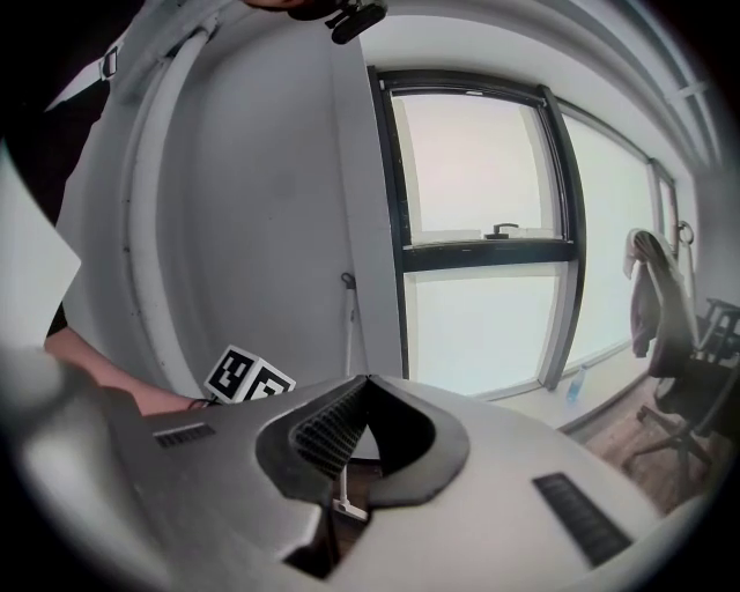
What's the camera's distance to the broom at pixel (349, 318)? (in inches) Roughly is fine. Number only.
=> 17
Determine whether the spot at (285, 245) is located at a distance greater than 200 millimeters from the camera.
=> Yes.
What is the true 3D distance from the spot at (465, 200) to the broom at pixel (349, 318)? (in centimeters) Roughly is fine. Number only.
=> 67
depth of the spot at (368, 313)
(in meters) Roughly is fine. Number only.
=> 0.42
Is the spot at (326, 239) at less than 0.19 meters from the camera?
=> No.
